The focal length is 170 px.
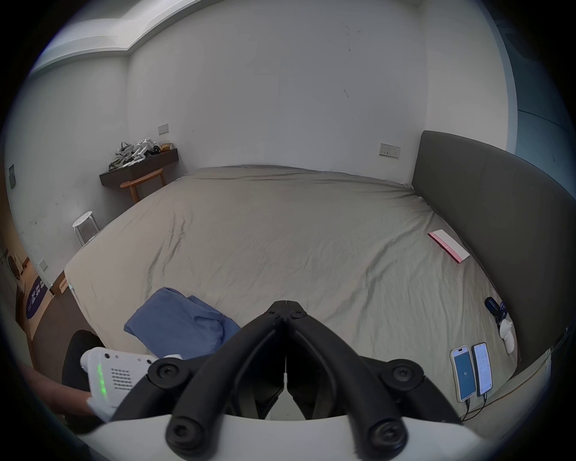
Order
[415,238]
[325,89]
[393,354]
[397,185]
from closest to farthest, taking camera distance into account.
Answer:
1. [393,354]
2. [415,238]
3. [325,89]
4. [397,185]

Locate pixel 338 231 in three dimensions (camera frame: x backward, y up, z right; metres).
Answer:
(-0.627, -0.001, 0.190)

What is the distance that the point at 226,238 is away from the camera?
0.584m

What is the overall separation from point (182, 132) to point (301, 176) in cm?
129.0

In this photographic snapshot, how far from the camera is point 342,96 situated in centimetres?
95.4

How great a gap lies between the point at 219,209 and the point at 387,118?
1.328m

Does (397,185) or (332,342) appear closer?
(332,342)

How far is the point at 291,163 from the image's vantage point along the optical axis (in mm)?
1330

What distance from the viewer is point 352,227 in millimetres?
647

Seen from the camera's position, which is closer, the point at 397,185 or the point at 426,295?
the point at 426,295

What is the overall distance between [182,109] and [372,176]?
1856mm

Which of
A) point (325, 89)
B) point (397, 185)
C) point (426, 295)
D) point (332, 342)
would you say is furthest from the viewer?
point (397, 185)

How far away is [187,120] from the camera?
122.0cm

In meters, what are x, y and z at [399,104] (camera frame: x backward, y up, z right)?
(-0.869, 0.956, 0.839)

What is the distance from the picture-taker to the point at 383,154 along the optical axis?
1.129 m

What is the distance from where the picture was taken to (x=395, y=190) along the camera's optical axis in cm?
104.3

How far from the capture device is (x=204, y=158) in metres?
1.433

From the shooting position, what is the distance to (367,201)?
0.863 metres

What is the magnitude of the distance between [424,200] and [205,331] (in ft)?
4.530

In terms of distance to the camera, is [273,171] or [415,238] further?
[273,171]

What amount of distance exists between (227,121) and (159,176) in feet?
2.712

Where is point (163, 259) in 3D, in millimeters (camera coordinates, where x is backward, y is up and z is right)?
(-478, -97, -428)

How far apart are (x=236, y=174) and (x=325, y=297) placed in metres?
1.100
